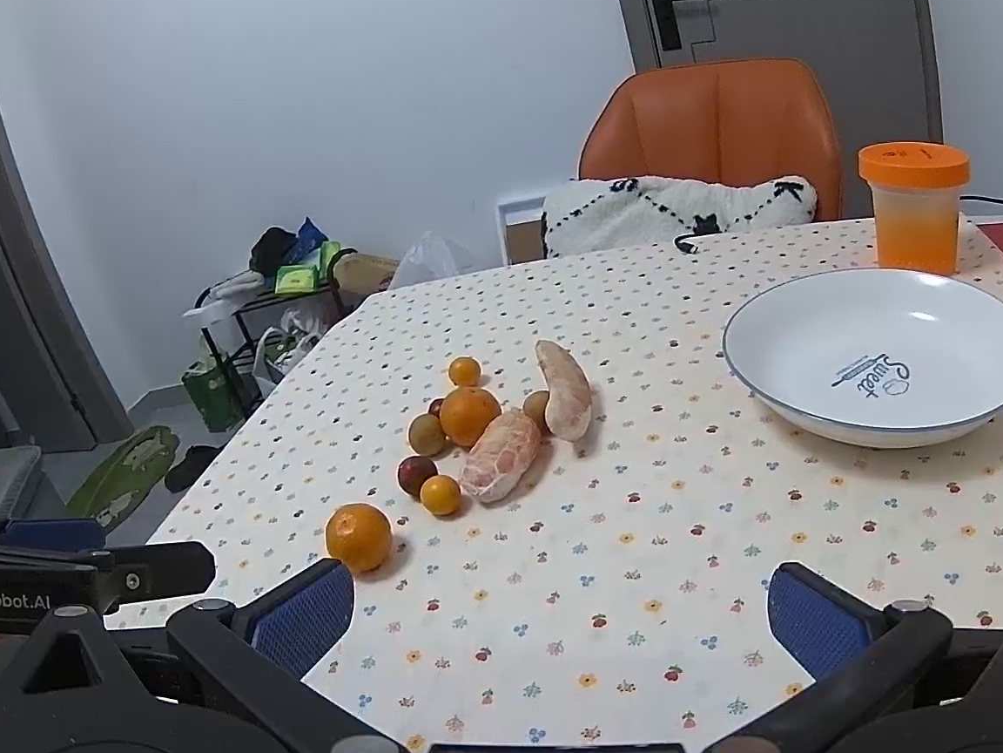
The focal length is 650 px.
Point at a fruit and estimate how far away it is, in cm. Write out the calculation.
Location: (357, 532)
Edges: (331, 514), (387, 558)
Apparent size = √((387 - 331)² + (558 - 514)²) = 71 px
Physical size ≈ 4.1 cm
Depth = focal length × physical size / apparent size = 650 × 4.1 / 71 = 37.5 cm
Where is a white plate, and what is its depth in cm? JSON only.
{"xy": [870, 358], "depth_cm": 41.2}
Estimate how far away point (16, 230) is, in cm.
198.1
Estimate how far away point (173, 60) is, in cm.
175.7
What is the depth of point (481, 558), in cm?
35.0
